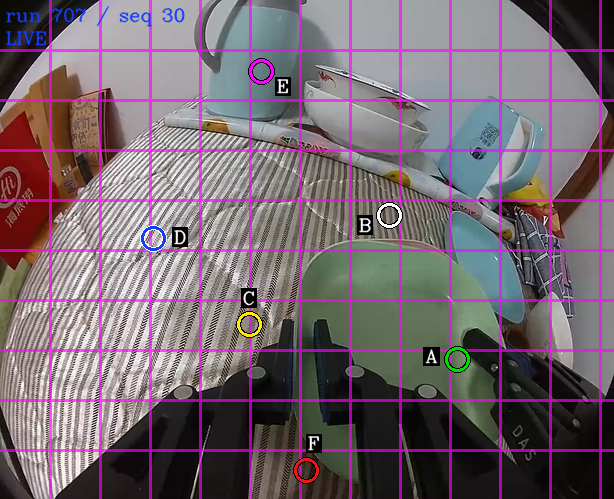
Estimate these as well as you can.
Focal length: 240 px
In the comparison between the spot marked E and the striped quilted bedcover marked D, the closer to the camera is the striped quilted bedcover marked D.
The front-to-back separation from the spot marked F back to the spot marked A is 0.032 m.
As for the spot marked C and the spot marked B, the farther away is the spot marked B.
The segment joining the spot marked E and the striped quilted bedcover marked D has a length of 0.259 m.
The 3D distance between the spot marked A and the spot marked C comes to 0.153 m.
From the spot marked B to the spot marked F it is 0.250 m.
